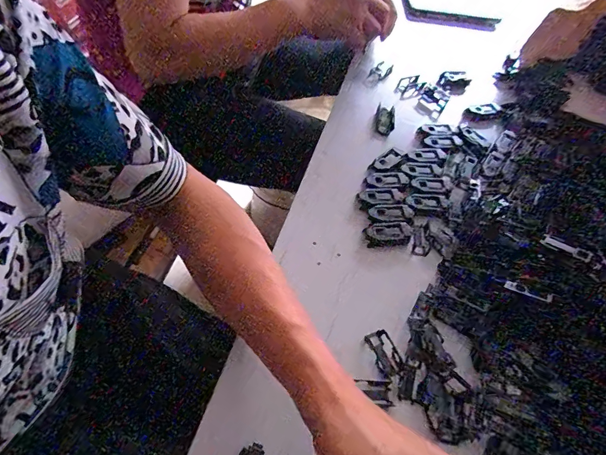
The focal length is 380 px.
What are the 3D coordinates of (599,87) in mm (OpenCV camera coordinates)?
(449, -212, 595)

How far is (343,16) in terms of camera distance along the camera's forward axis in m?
0.51

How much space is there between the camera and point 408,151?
0.48 metres

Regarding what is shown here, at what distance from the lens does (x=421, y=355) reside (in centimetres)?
33.3

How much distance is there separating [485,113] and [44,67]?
0.54 meters

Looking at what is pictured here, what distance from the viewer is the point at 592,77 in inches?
23.37

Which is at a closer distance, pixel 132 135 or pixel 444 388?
pixel 132 135

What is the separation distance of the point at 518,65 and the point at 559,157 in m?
0.21

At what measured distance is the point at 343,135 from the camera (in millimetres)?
514

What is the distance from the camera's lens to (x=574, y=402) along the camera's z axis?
1.040ft

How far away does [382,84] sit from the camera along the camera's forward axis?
571 mm

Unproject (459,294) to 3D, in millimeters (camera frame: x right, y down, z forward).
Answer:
(147, 62, 364)

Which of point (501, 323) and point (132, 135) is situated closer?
point (132, 135)

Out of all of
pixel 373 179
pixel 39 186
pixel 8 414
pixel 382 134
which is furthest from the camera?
pixel 382 134

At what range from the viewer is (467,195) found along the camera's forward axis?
44.8 cm

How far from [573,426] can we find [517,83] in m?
0.48

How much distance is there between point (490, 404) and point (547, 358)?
0.07 m

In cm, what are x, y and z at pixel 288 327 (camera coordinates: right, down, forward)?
(-0.9, 6.6, 25.1)

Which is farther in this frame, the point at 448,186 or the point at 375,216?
the point at 448,186

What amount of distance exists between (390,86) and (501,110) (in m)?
0.16

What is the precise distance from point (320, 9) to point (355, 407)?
0.49 metres

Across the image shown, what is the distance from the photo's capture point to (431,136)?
1.641 ft

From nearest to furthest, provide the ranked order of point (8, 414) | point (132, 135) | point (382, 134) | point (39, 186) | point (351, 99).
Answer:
point (39, 186)
point (132, 135)
point (8, 414)
point (382, 134)
point (351, 99)
